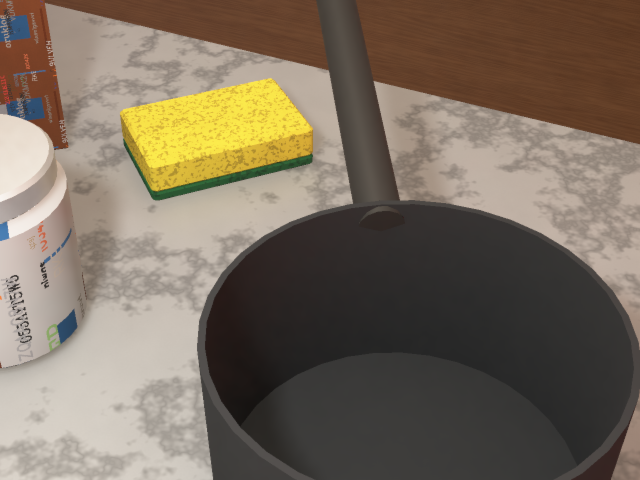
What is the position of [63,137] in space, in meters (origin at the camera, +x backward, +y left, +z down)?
(-0.666, 0.162, -0.065)

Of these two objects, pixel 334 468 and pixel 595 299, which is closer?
pixel 595 299

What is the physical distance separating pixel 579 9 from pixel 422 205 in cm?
222.9

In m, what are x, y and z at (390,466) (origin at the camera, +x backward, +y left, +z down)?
(-0.472, -0.032, 0.101)

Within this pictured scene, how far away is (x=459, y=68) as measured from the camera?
2.327m

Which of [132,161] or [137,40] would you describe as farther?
[137,40]

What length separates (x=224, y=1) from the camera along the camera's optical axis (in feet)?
8.415

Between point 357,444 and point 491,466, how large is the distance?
0.061 m

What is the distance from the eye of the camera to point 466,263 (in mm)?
486

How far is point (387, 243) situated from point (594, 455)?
156 mm

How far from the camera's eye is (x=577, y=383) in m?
0.464

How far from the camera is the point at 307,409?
0.498 metres

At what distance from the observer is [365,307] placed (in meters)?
0.508

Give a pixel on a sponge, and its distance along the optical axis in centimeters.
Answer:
(215, 138), 63.5 centimeters

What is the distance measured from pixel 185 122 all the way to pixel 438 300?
0.224 metres

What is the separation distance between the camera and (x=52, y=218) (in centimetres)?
48.8

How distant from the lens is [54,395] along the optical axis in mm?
508

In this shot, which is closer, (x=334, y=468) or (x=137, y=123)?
(x=334, y=468)
